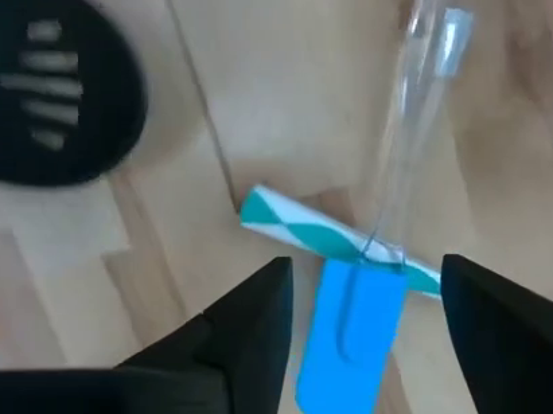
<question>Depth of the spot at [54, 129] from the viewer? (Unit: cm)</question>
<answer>16.2 cm</answer>
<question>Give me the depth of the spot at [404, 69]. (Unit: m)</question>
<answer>0.155 m</answer>
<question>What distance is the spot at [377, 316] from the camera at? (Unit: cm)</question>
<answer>15.0 cm</answer>
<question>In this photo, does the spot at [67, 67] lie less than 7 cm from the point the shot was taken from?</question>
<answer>No</answer>
